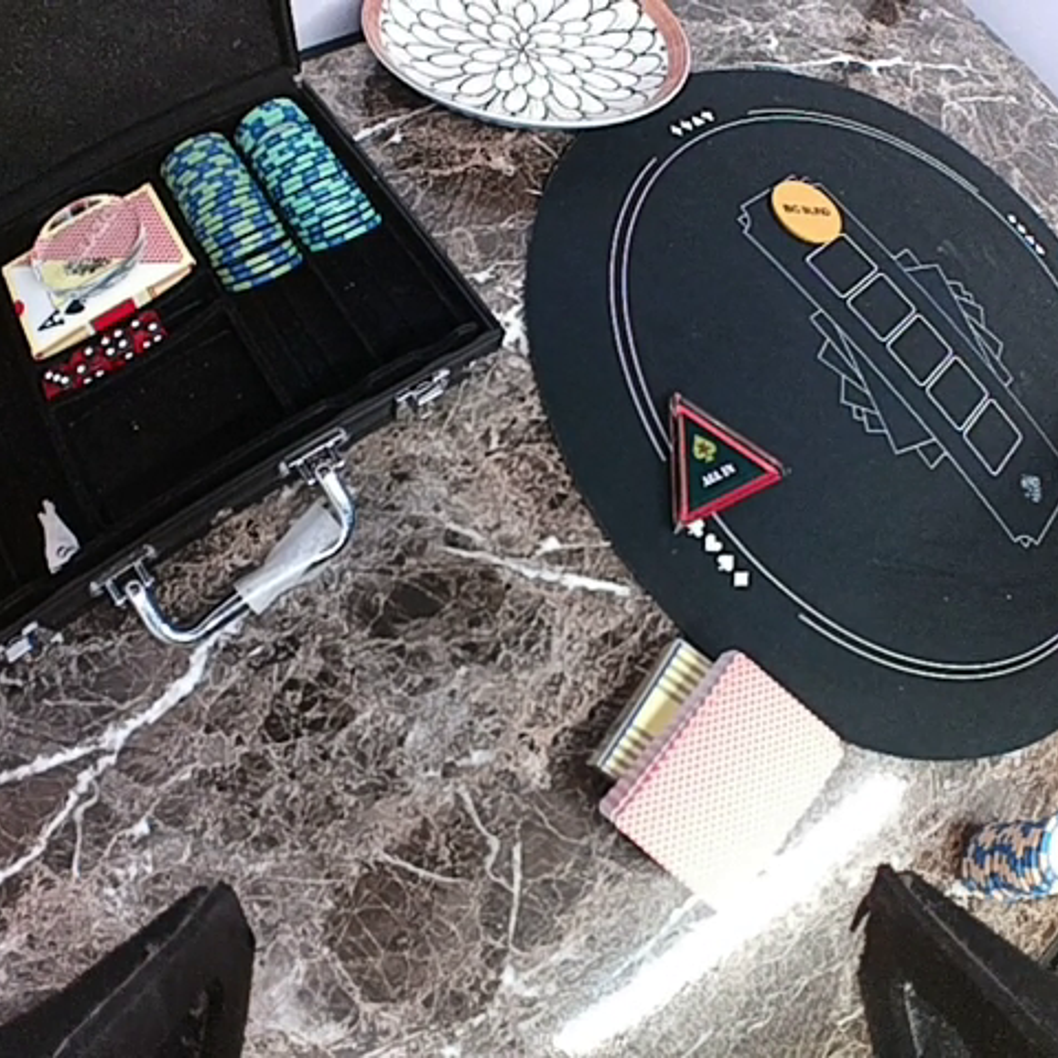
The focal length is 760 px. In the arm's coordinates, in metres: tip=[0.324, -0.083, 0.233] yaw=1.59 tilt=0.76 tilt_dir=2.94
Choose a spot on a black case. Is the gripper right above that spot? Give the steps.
Black case: at (1, 109)
Going straight down, the gripper lands at: (450, 825)
Offset right in the picture ≈ -0.240 m
Offset up in the picture ≈ 0.304 m
Picture right, in the arm's axes = (cos(yaw), sin(yaw)) = (cos(1.59), sin(1.59)) = (-0.019, 1.000)
Picture up, in the arm's axes = (-sin(yaw), cos(yaw)) = (-1.000, -0.019)
Move = offset right * picture right + offset up * picture up = -0.240 * (-0.019, 1.000) + 0.304 * (-1.000, -0.019) = (-0.299, -0.246) m
Target = tip + move = (0.324, -0.083) + (-0.299, -0.246) = (0.025, -0.329) m
Length of the move = sqrt((-0.299)^2 + (-0.246)^2) = 0.387 m
Lined up (within 0.02 m)? 0.387 >= 0.02, so no
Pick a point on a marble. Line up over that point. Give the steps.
Marble: at (364, 759)
Going straight down, the gripper lands at: (450, 825)
Offset right in the picture ≈ -0.035 m
Offset up in the picture ≈ 0.028 m
Picture right, in the arm's axes = (cos(yaw), sin(yaw)) = (cos(1.59), sin(1.59)) = (-0.019, 1.000)
Picture up, in the arm's axes = (-sin(yaw), cos(yaw)) = (-1.000, -0.019)
Move = offset right * picture right + offset up * picture up = -0.035 * (-0.019, 1.000) + 0.028 * (-1.000, -0.019) = (-0.027, -0.036) m
Target = tip + move = (0.324, -0.083) + (-0.027, -0.036) = (0.297, -0.119) m
Length of the move = sqrt((-0.027)^2 + (-0.036)^2) = 0.045 m
Lined up before the move (within 0.02 m)? 0.045 >= 0.02, so no
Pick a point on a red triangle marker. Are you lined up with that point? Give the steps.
Red triangle marker: at (721, 468)
Going straight down, the gripper lands at: (450, 825)
Offset right in the picture ≈ 0.129 m
Offset up in the picture ≈ 0.163 m
Picture right, in the arm's axes = (cos(yaw), sin(yaw)) = (cos(1.59), sin(1.59)) = (-0.019, 1.000)
Picture up, in the arm's axes = (-sin(yaw), cos(yaw)) = (-1.000, -0.019)
Move = offset right * picture right + offset up * picture up = 0.129 * (-0.019, 1.000) + 0.163 * (-1.000, -0.019) = (-0.165, 0.126) m
Target = tip + move = (0.324, -0.083) + (-0.165, 0.126) = (0.159, 0.043) m
Length of the move = sqrt((-0.165)^2 + 0.126^2) = 0.208 m
Lined up (within 0.02 m)? 0.208 >= 0.02, so no
